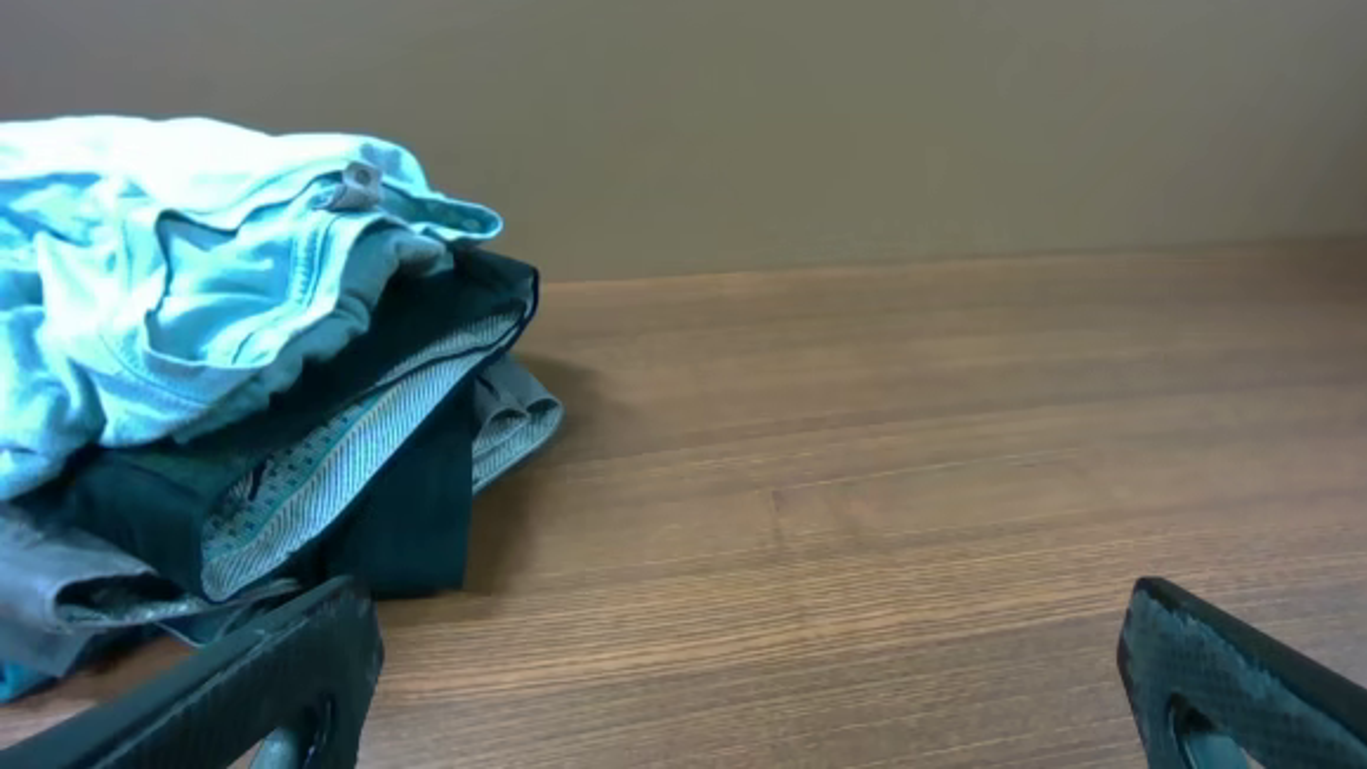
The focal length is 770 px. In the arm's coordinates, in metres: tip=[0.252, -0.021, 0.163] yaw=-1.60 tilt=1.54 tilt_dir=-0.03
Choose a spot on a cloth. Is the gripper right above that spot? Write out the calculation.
Cloth: at (213, 505)
Going straight down, the gripper lands: below the image
Error right in the image: about -0.174 m
Error up in the image: about 0.123 m
Image right, in the arm's axes = (cos(yaw), sin(yaw)) = (cos(-1.60), sin(-1.60)) = (-0.029, -1.000)
Image up, in the arm's axes = (-sin(yaw), cos(yaw)) = (1.000, -0.029)
Move = error right * image right + error up * image up = -0.174 * (-0.029, -1.000) + 0.123 * (1.000, -0.029) = (0.128, 0.170) m
Target = tip + move = (0.252, -0.021) + (0.128, 0.170) = (0.380, 0.149) m
Distance to move = sqrt(0.128^2 + 0.170^2) = 0.213 m
Lined up (within 0.02 m)? 0.213 >= 0.02, so no
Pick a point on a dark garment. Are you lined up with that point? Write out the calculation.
Dark garment: at (138, 496)
Going straight down, the gripper lands: below the image
Error right in the image: about -0.199 m
Error up in the image: about 0.125 m
Image right, in the arm's axes = (cos(yaw), sin(yaw)) = (cos(-1.60), sin(-1.60)) = (-0.029, -1.000)
Image up, in the arm's axes = (-sin(yaw), cos(yaw)) = (1.000, -0.029)
Move = error right * image right + error up * image up = -0.199 * (-0.029, -1.000) + 0.125 * (1.000, -0.029) = (0.131, 0.195) m
Target = tip + move = (0.252, -0.021) + (0.131, 0.195) = (0.383, 0.174) m
Distance to move = sqrt(0.131^2 + 0.195^2) = 0.235 m
Lined up (within 0.02 m)? 0.235 >= 0.02, so no
